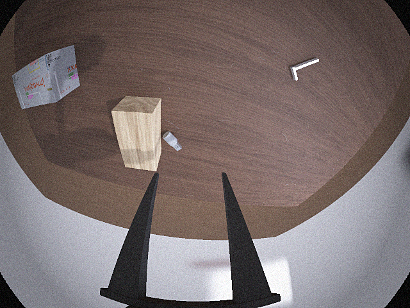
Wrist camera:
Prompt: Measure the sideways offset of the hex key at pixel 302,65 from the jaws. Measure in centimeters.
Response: 12.8 cm to the right

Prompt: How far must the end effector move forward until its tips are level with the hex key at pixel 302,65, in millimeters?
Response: About 69 mm

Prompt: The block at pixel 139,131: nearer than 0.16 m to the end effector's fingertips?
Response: Yes

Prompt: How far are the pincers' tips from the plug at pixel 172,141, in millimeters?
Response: About 71 mm

